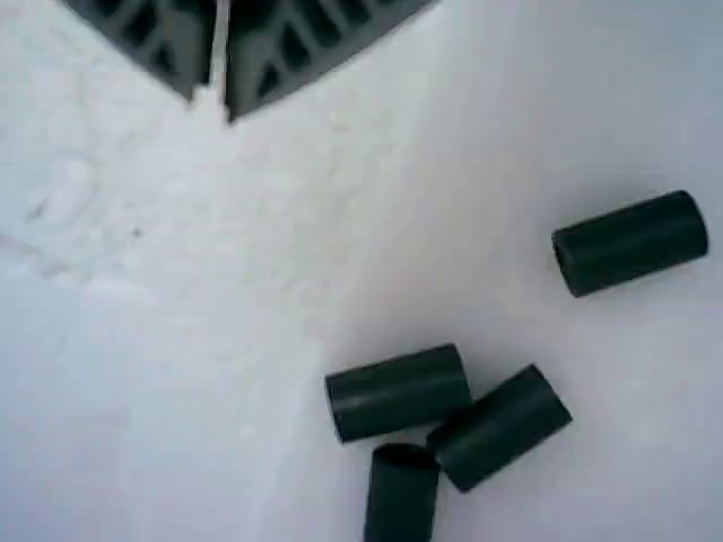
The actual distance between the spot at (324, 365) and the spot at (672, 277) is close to 21cm.
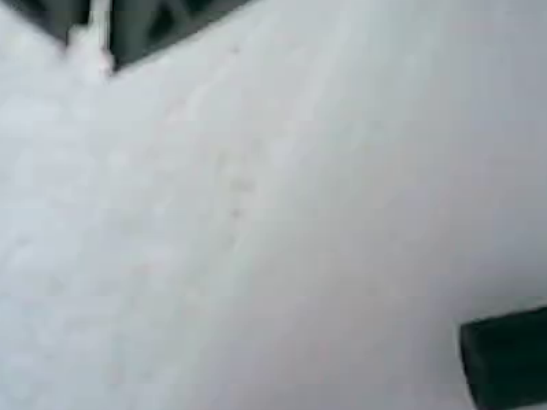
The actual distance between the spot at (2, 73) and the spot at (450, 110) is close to 21cm.
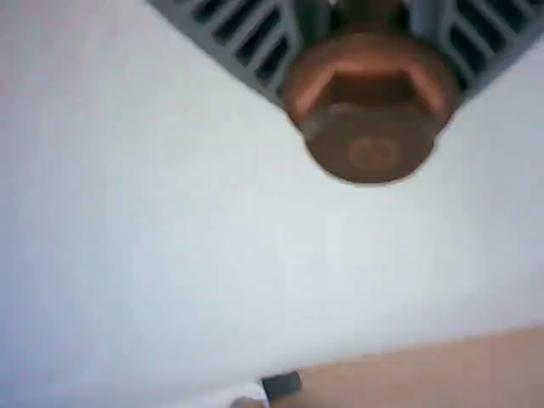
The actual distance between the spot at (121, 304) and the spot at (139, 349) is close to 3cm.
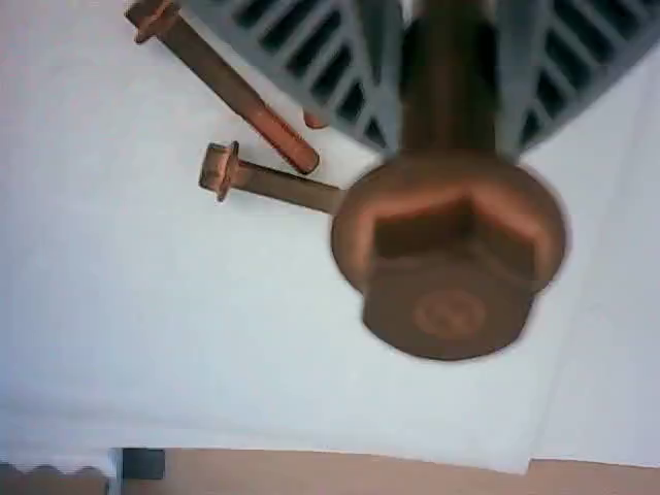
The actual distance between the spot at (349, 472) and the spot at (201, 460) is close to 9cm.
